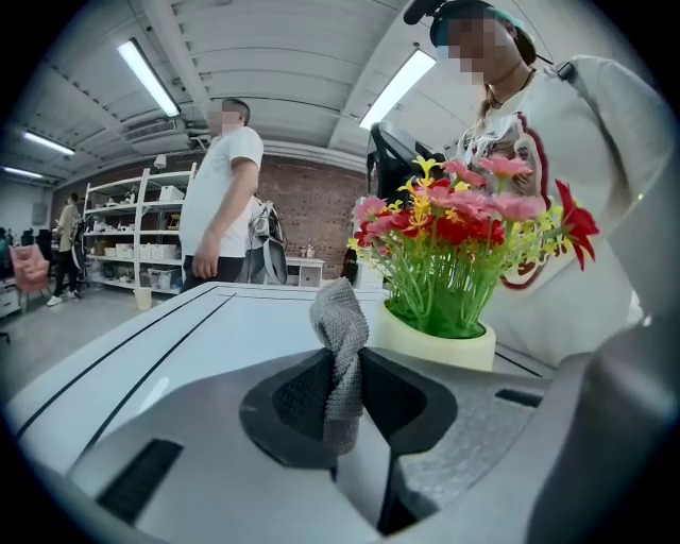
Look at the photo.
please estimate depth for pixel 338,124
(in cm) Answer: It's roughly 184.8 cm from the lens.
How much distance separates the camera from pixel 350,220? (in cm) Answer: Somewhere near 308.6 cm.
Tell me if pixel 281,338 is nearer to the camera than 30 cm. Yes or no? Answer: Yes.
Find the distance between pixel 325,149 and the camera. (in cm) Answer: About 236.0 cm.
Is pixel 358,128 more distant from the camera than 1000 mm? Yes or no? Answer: Yes.
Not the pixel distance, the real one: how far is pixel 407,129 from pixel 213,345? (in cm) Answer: My estimate is 313.3 cm.
